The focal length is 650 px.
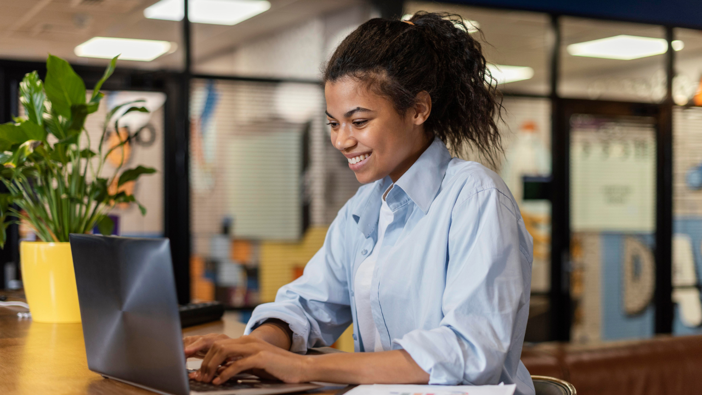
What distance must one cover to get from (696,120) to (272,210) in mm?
3154

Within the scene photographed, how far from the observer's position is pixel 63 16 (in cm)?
345

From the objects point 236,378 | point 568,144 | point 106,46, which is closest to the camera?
point 236,378

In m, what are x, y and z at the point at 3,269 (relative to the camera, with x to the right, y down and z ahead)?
(-1.84, 0.38, 3.44)

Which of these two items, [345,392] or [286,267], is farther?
[286,267]

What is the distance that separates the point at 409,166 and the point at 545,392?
57cm

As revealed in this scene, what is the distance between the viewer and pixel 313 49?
392 cm

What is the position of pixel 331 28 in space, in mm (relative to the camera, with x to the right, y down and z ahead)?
(-117, -1019, 3926)

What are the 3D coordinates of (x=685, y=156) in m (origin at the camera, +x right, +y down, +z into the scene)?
(2.41, -0.29, 4.70)

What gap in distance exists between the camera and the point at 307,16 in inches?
153

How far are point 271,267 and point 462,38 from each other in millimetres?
2700

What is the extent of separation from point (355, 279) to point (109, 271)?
57cm

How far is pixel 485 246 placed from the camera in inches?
43.1

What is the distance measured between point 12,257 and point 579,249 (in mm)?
3514

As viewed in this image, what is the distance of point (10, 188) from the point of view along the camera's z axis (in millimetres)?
1843

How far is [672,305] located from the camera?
15.4ft

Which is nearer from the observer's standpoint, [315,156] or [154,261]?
[154,261]

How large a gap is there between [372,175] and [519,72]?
327 centimetres

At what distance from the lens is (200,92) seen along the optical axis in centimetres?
375

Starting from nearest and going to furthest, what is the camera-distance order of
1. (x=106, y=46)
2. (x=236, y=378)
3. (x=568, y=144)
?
(x=236, y=378)
(x=106, y=46)
(x=568, y=144)

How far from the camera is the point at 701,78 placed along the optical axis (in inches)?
186

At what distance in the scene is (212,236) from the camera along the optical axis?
3793 mm

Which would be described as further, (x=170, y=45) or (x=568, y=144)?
(x=568, y=144)
